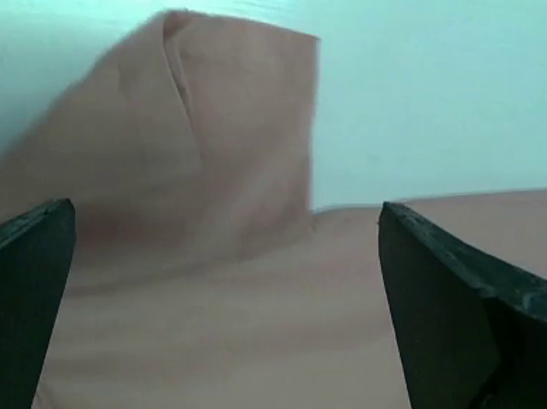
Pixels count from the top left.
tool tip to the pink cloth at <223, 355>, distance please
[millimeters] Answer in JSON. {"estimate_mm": 196}
